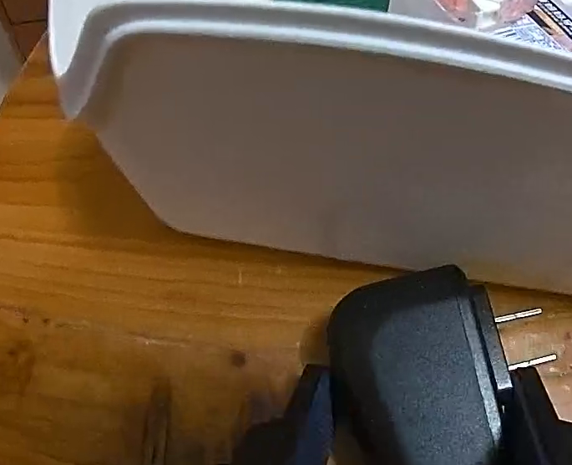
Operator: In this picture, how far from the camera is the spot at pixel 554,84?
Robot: ~0.061 meters.
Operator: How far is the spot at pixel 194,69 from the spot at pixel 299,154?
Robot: ~0.026 meters.
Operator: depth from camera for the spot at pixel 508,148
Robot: ~0.077 meters.
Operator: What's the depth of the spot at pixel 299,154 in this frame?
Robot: ~0.094 meters.
